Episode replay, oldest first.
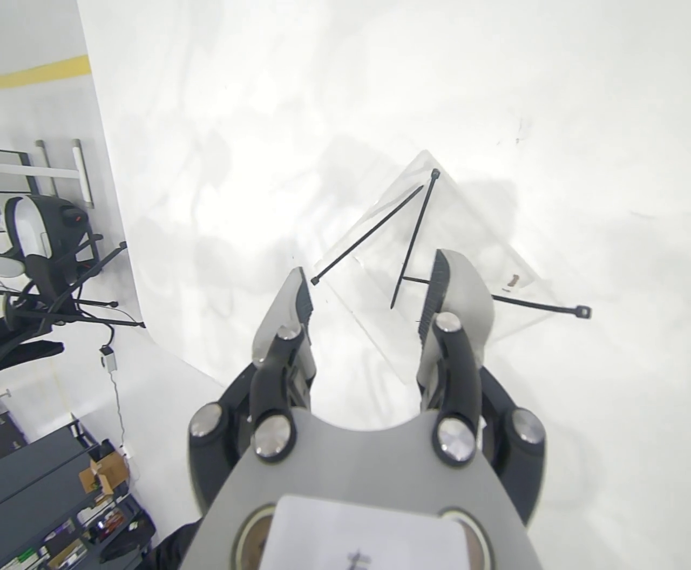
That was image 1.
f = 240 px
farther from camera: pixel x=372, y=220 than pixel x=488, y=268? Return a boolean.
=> True
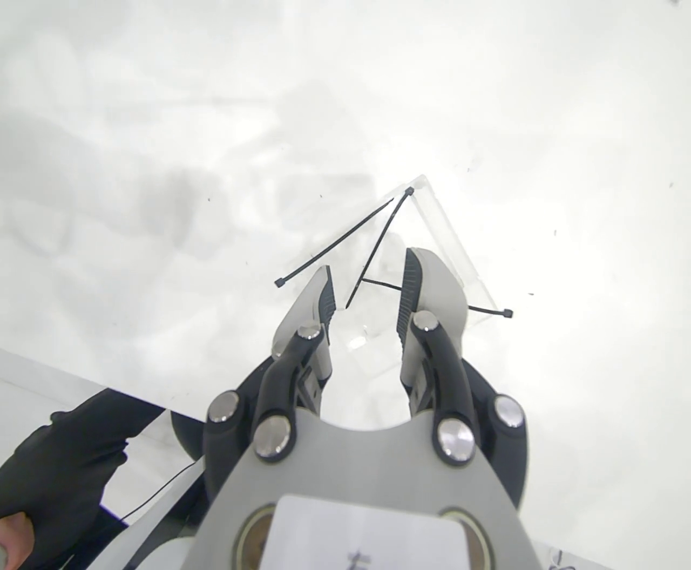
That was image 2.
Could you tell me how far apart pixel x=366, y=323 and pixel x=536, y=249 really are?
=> 5.5 inches.
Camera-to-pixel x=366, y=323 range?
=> 7.6 inches.
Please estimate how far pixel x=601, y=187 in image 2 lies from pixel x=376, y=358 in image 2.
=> 8.1 inches.
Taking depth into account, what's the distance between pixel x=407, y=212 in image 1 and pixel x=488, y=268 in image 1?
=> 2.4 inches.
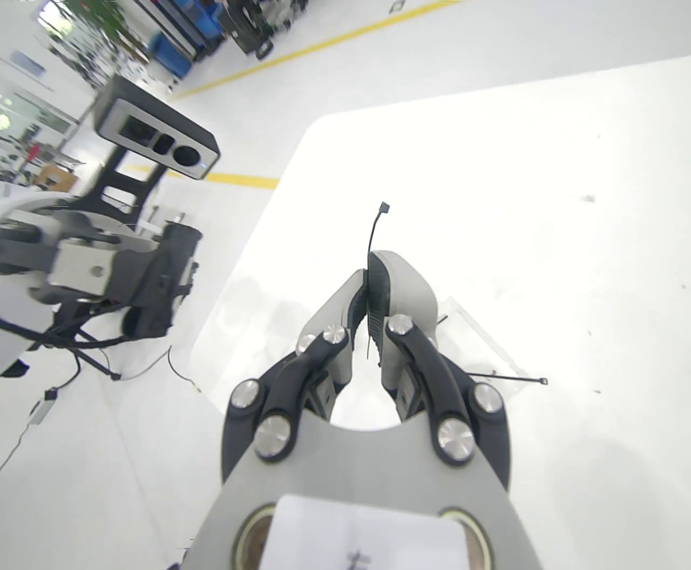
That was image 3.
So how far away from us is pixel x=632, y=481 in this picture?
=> 6.8 inches.
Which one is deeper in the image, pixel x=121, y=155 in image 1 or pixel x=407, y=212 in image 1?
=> Pixel x=121, y=155 in image 1.
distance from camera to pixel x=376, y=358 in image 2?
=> 7.9 inches.
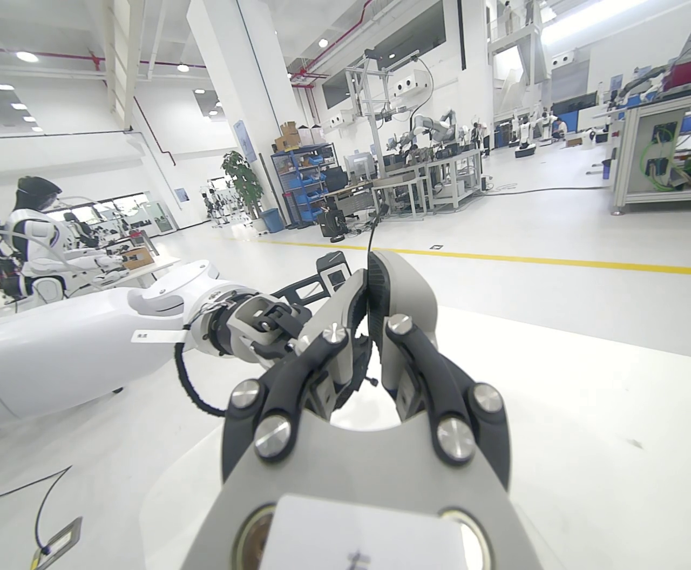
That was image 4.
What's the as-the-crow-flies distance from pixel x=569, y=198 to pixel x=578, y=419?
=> 148.0 inches.
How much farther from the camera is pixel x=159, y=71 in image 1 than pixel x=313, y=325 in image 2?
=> 6.1 inches.
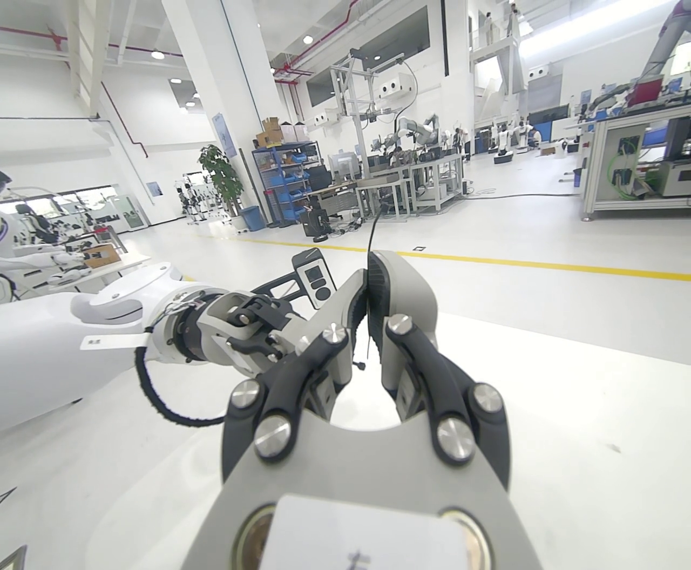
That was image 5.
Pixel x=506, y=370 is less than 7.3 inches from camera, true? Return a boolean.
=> False
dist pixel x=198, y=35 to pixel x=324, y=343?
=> 233.8 inches.
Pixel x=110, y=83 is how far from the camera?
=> 213.5 inches.
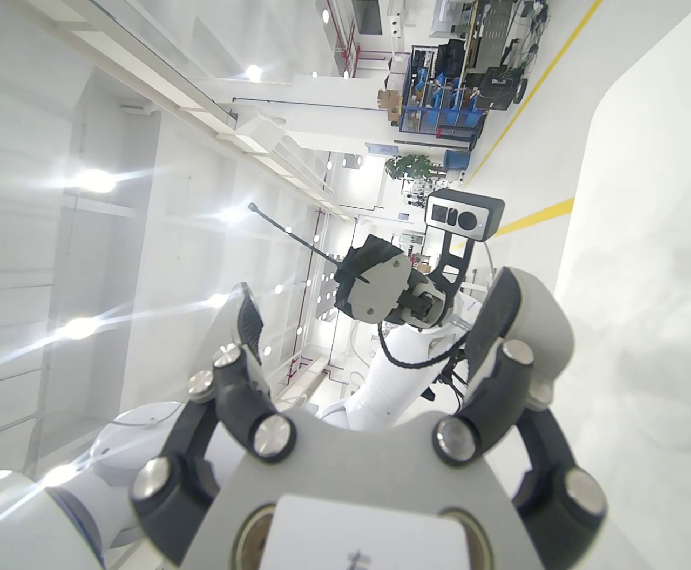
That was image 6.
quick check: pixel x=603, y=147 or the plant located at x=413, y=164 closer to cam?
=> Pixel x=603, y=147.
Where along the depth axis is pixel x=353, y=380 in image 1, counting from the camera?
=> 8.5 inches.
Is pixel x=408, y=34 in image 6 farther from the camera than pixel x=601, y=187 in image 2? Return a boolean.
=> True
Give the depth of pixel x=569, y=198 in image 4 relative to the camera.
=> 121.0 inches.
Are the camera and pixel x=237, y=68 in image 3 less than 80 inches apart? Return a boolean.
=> False
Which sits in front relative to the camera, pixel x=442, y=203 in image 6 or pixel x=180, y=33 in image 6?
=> Pixel x=442, y=203 in image 6.
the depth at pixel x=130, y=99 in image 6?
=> 148.5 inches.
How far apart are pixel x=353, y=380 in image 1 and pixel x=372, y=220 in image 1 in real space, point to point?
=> 5.6 inches.
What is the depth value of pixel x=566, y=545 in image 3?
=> 7.0 inches.
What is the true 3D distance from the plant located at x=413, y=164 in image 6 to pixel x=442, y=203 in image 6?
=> 228.1 inches.
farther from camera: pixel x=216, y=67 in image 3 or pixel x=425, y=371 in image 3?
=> Pixel x=216, y=67 in image 3.
